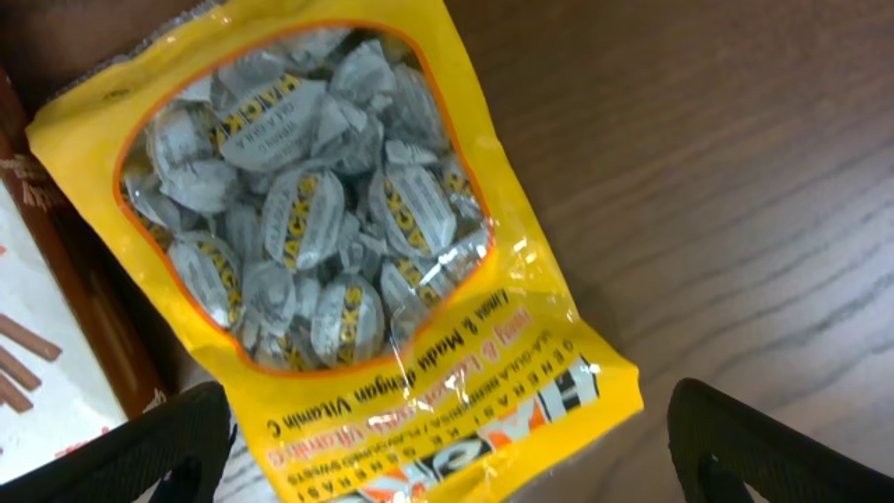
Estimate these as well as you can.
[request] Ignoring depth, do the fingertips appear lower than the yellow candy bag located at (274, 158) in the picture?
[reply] Yes.
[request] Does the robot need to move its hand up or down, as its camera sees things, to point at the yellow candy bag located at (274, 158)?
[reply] Up.
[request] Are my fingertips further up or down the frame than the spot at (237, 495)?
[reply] Up.
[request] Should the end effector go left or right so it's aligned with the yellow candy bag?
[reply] Left.
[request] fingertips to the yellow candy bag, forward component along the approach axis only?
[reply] 3.6 centimetres.
